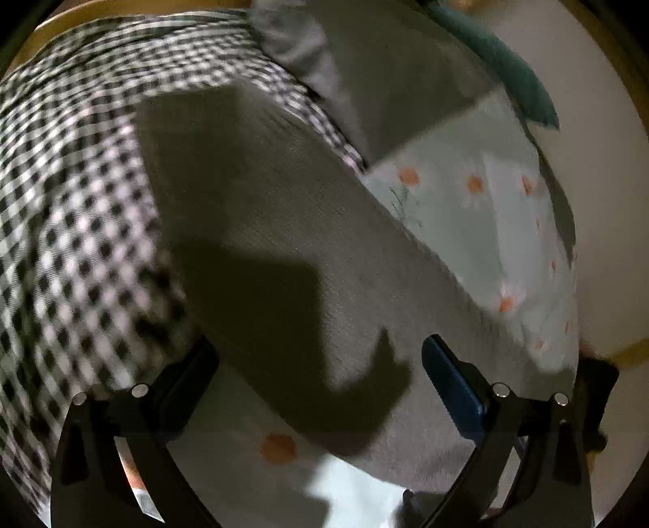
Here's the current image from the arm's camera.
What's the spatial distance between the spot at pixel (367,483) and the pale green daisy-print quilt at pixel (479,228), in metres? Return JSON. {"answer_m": 0.254}
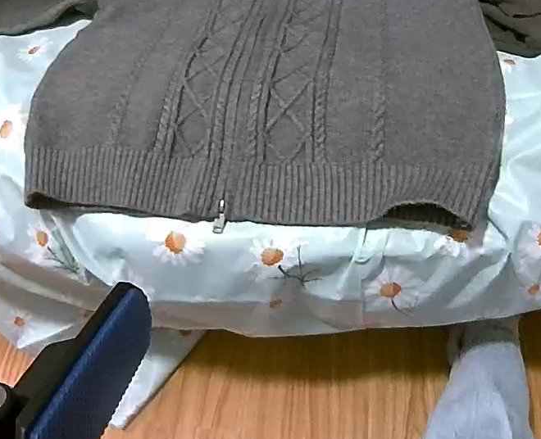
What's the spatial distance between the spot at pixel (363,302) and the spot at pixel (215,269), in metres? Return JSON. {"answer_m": 0.174}
